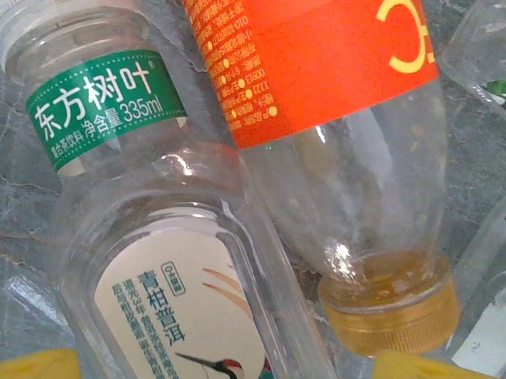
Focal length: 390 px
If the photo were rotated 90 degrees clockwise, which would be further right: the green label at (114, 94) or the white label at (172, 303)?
The green label
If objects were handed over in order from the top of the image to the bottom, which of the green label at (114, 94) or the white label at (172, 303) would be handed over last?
The white label
